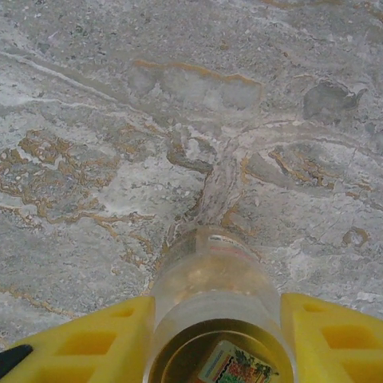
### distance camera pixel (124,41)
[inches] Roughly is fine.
Measured from the camera, pixel (124,41) is 6in away.

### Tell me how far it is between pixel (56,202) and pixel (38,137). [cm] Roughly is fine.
The vector from pixel (56,202) to pixel (38,137) has a length of 3cm.

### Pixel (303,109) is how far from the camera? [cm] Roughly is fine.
Pixel (303,109) sits 17cm from the camera.

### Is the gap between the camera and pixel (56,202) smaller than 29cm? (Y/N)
Y

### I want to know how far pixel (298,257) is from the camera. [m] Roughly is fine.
In camera coordinates, pixel (298,257) has a depth of 0.17m.

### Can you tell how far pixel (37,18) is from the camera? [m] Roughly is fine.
Pixel (37,18) appears at a camera distance of 0.16m.

